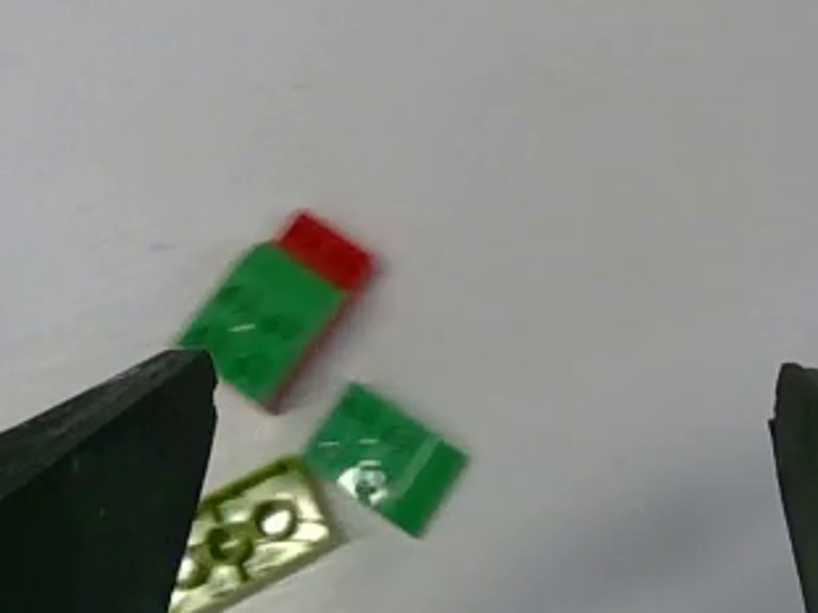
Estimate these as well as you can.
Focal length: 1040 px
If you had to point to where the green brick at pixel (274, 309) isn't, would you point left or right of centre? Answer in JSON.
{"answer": "right"}

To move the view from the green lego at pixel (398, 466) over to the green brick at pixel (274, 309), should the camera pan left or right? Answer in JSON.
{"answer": "left"}

